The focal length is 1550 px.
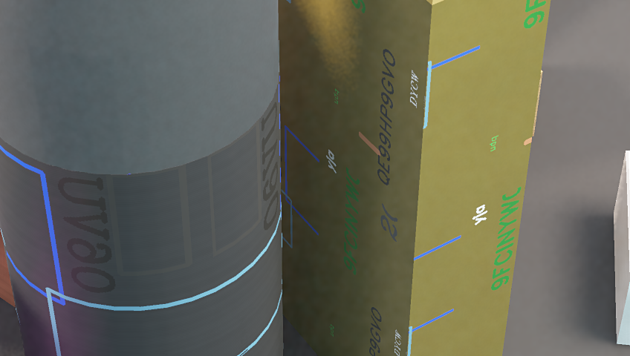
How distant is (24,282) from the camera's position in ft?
1.338

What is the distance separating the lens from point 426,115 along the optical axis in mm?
391

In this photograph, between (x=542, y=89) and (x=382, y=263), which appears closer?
(x=382, y=263)

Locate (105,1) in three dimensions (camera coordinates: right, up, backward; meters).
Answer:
(-0.045, 0.038, -0.333)

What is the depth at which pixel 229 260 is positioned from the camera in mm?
396

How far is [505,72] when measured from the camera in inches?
15.73

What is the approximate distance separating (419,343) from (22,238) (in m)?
0.127

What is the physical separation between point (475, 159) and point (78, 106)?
11.8 cm

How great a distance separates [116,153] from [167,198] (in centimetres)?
2.0

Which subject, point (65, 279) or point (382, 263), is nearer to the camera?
point (65, 279)

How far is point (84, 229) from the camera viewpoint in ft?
1.233

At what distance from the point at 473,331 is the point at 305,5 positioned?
0.116 metres

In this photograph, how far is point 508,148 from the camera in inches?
16.58

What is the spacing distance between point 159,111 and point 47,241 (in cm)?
5.5

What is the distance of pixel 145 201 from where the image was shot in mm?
369

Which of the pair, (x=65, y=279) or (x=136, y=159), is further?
(x=65, y=279)

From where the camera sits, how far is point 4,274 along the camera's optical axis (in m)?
0.521

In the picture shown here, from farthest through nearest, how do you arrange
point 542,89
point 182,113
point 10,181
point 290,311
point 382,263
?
point 542,89
point 290,311
point 382,263
point 10,181
point 182,113

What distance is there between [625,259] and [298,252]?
11.0cm

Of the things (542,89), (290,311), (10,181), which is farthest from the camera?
(542,89)

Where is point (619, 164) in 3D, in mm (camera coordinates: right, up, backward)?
(115, 5, -586)

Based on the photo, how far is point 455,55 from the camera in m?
0.384

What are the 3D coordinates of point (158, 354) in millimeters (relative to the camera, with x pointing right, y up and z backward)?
(-41, -47, -407)
